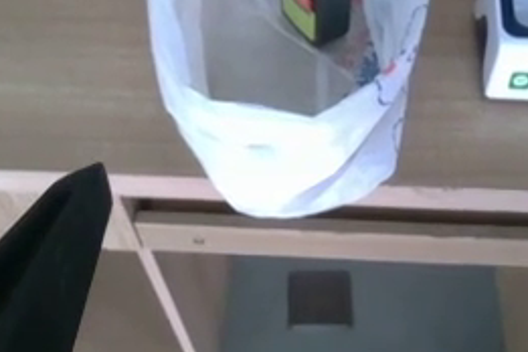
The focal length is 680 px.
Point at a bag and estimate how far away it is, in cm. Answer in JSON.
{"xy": [231, 63], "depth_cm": 56.9}
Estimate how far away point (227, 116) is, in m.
0.417
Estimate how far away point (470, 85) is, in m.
0.562
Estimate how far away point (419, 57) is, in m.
0.581
